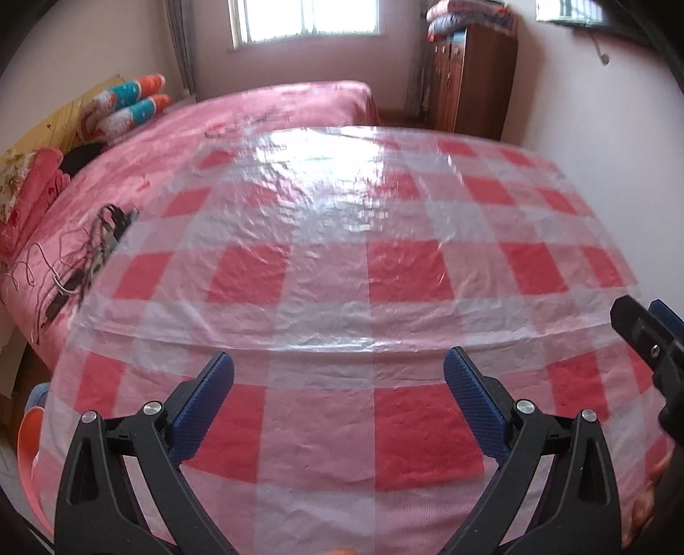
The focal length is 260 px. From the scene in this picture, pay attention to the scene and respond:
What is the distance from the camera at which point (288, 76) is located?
1.910 m

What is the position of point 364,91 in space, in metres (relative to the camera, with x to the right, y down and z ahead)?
(0.142, -0.993, 1.122)

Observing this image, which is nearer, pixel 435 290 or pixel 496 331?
pixel 496 331

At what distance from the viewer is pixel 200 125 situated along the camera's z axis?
0.840 metres

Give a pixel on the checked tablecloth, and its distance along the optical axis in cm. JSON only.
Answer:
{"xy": [334, 273], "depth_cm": 18.0}

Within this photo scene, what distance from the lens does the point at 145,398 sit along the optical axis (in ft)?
0.399

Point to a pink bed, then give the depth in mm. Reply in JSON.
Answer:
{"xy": [265, 106], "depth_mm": 879}

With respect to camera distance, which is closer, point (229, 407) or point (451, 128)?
point (229, 407)

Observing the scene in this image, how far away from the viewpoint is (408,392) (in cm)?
12.5

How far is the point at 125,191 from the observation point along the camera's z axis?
0.552 meters

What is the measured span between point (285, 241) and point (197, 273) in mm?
76

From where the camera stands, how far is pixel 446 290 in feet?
0.539

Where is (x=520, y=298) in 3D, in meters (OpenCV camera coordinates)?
(0.131, 0.014, 0.155)

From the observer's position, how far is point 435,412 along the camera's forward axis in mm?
116

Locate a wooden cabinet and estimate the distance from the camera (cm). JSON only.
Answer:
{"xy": [470, 77], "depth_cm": 94.9}

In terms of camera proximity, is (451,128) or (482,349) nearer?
(482,349)

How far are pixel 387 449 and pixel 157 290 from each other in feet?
0.655

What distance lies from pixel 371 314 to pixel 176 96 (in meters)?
3.053

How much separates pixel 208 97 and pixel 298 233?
9.774ft

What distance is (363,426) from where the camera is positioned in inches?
4.54
